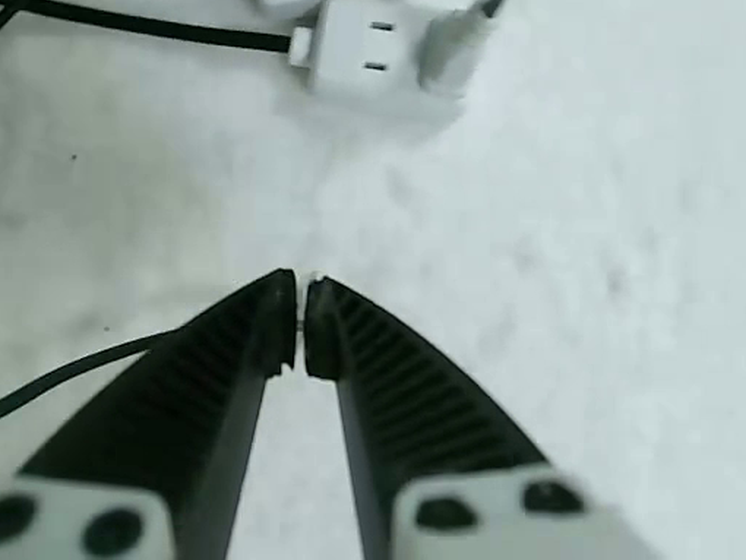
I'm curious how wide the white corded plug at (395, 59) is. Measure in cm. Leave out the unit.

3.2

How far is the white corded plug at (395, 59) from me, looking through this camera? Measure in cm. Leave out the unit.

18.9

